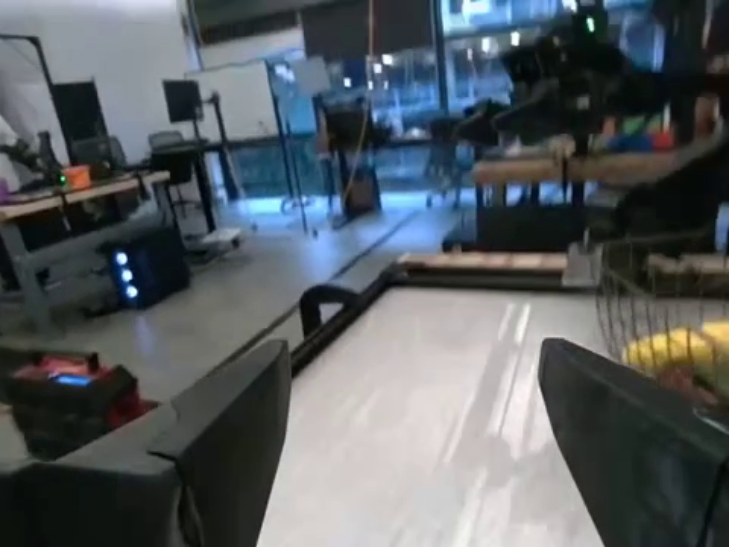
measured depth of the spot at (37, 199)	3.06 meters.
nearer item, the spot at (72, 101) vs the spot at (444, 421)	The spot at (444, 421).
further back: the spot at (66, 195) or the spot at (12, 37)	The spot at (12, 37).
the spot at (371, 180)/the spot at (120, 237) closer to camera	The spot at (120, 237).
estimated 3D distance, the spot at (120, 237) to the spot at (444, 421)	3.55 meters.
